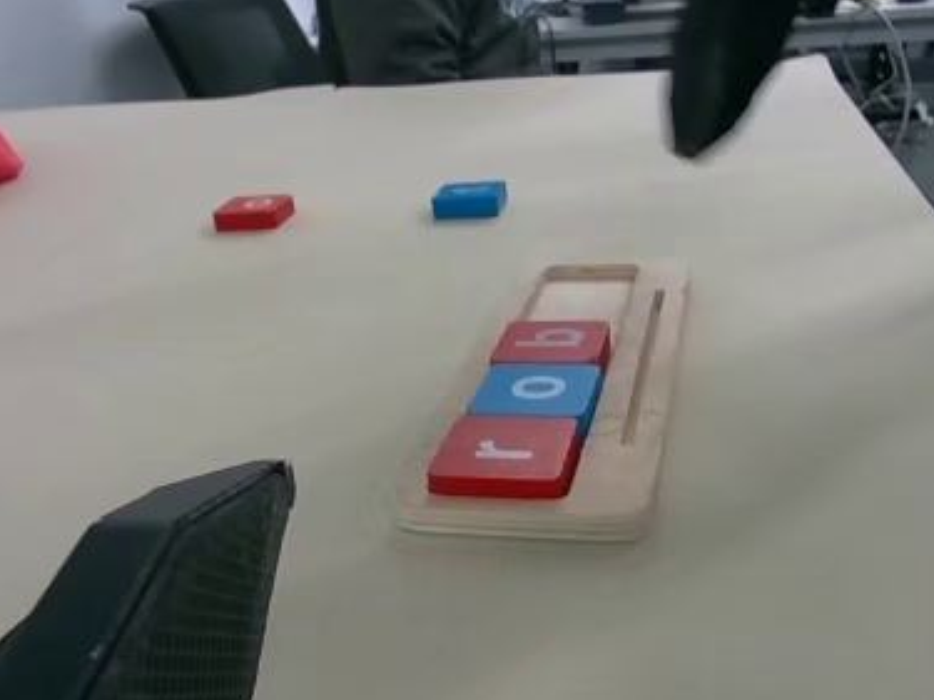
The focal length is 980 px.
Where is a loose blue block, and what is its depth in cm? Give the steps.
Location: (467, 200)
Endpoints: (432, 200), (506, 200)
Size in pixels = 506 − 432 = 74 px
Actual size ≈ 3.3 cm
Depth = focal length × actual size / size in pixels = 980 × 3.3 / 74 = 43.7 cm
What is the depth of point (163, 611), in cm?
6.8
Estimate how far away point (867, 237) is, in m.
0.35
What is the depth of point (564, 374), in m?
0.24
